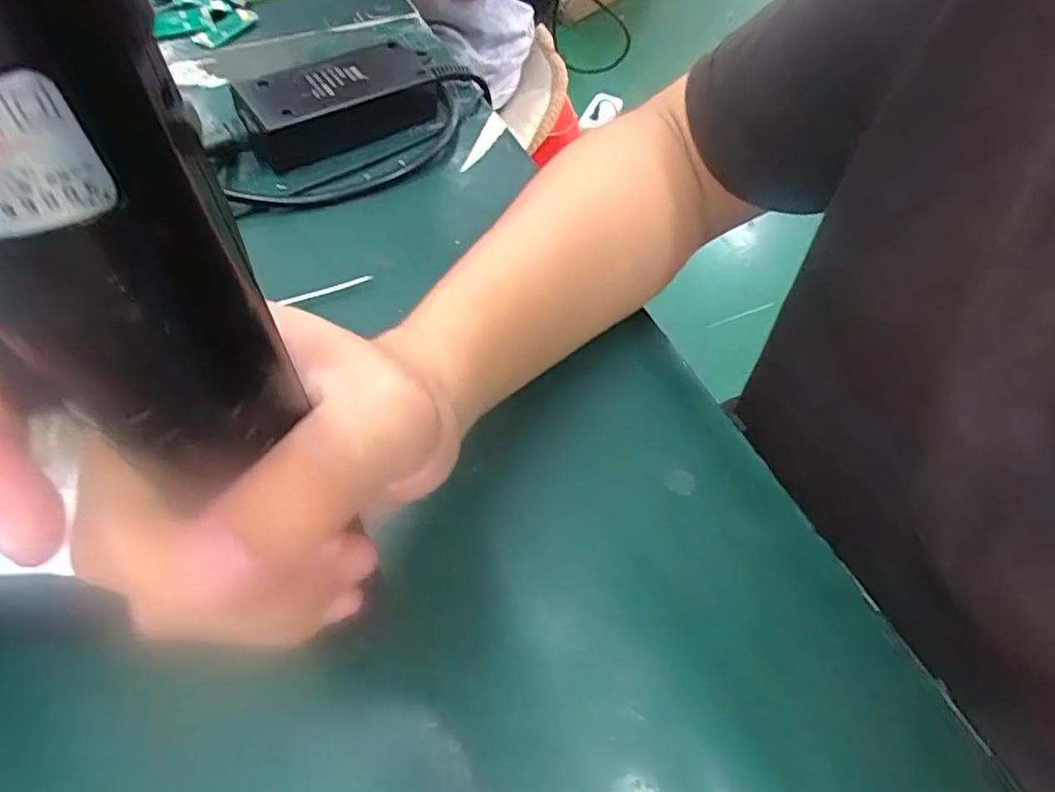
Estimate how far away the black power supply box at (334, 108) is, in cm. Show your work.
Opposite edges: (246, 130), (436, 80)
Actual size ≈ 12.5 cm
Apparent size = sqrt((436 - 246)^2 + (130 - 80)^2) = 196 px
Focal length ≈ 620 px
Distance = focal length * actual size / apparent size = 620 * 12.5 / 196 = 39.5 cm
